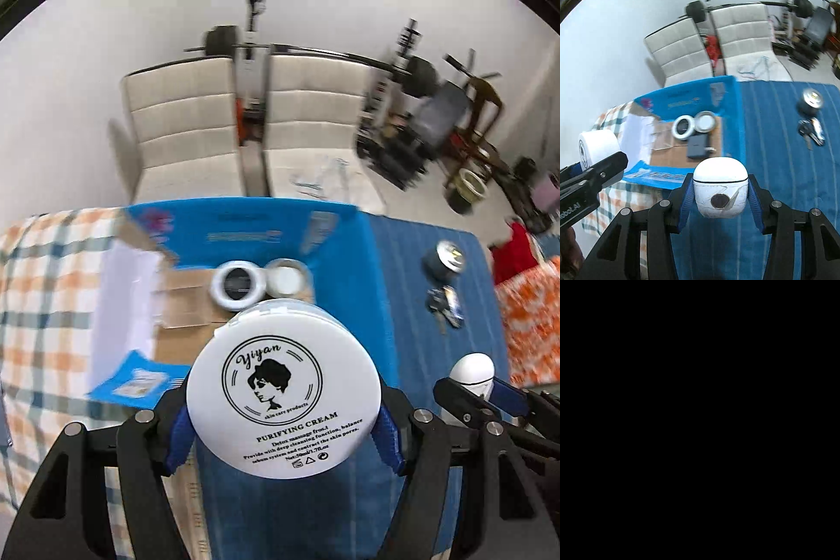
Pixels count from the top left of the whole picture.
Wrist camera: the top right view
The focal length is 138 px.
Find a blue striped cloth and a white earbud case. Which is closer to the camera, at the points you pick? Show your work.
Blue striped cloth: pixel (788, 146), depth ≈ 31.9 cm
White earbud case: pixel (721, 187), depth ≈ 9.8 cm
Compare the depths: 9.8 < 31.9
Closer to the camera: white earbud case
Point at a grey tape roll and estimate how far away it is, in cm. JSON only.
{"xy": [810, 102], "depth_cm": 29.7}
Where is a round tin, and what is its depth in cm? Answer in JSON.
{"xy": [706, 122], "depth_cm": 36.0}
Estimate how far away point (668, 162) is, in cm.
37.9
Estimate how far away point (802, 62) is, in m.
1.19
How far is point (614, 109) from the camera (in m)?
0.55
